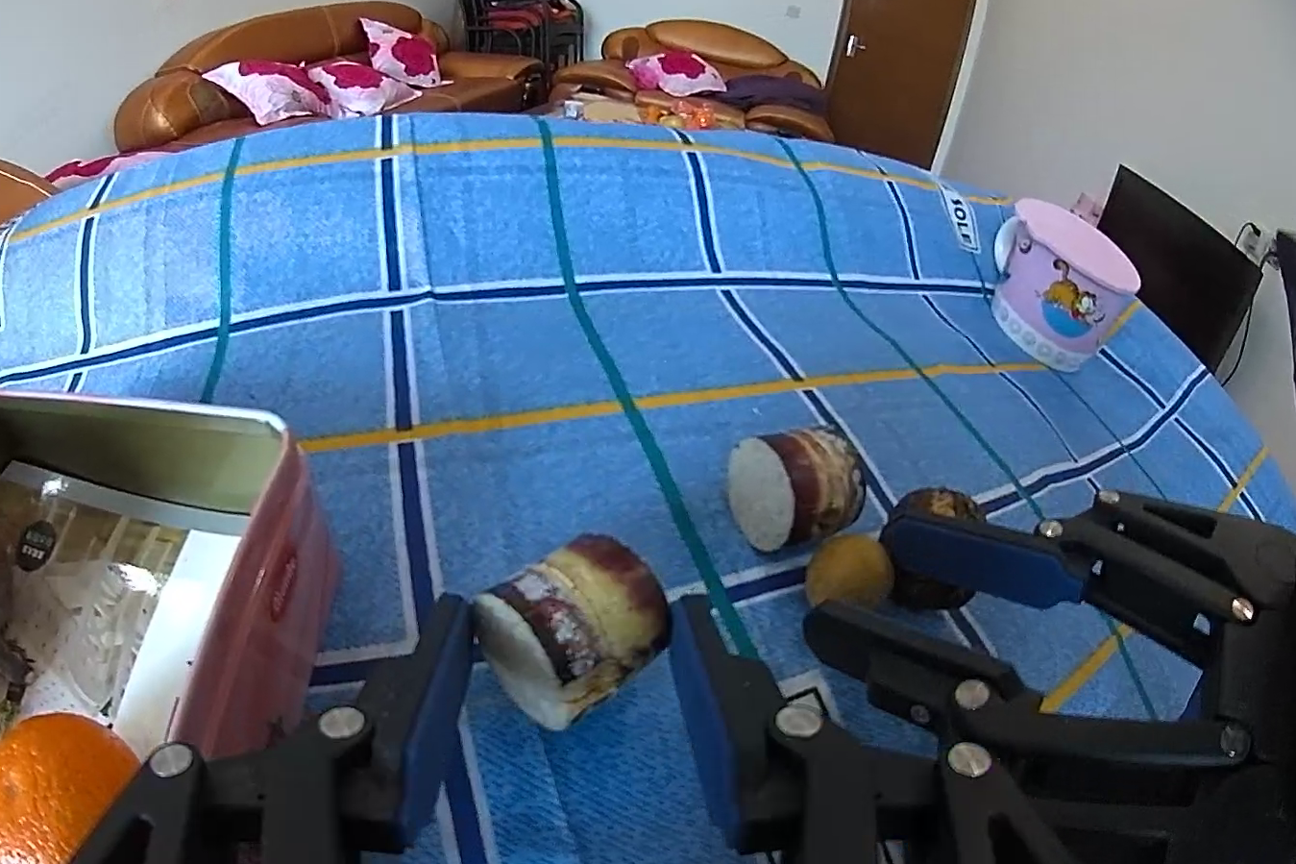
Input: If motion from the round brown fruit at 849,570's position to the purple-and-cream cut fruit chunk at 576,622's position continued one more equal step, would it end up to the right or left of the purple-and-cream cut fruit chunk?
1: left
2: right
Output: 1
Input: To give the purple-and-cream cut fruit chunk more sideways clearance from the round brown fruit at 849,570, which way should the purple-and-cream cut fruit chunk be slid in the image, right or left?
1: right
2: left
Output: 2
